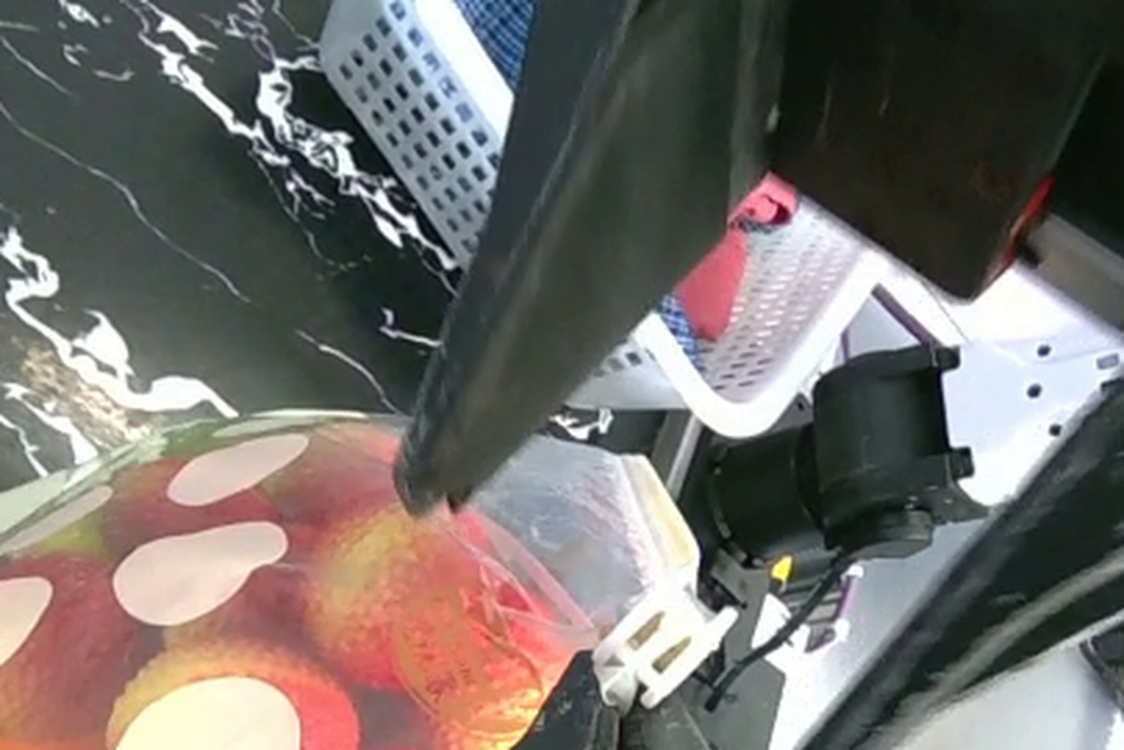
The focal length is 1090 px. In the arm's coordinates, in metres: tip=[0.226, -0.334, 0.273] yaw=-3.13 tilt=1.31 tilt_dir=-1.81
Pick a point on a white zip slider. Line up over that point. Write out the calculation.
White zip slider: at (653, 645)
Spot straight below the gripper: (628, 675)
Offset right in the picture ≈ -0.008 m, ignoring height (the point only appears right of the landing spot because of the viewpoint)
Offset up in the picture ≈ 0.000 m
Picture right, in the arm's axes = (cos(yaw), sin(yaw)) = (cos(-3.13), sin(-3.13)) = (-1.000, -0.012)
Picture up, in the arm's axes = (-sin(yaw), cos(yaw)) = (0.012, -1.000)
Move = offset right × picture right + offset up × picture up = -0.008 × (-1.000, -0.012) + 0.000 × (0.012, -1.000) = (0.008, 0.000) m
Goal = tip + move = (0.226, -0.334) + (0.008, 0.000) = (0.234, -0.334) m
Length of the move = √(0.008² + 0.000²) = 0.008 m
Lined up to begin with (within 0.02 m)? 0.008 < 0.02, so yes
